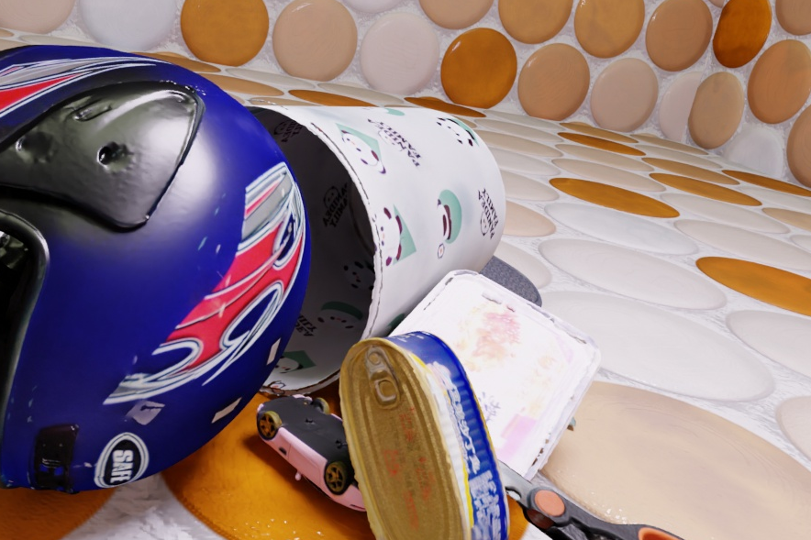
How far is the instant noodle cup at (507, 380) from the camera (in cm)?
62.2
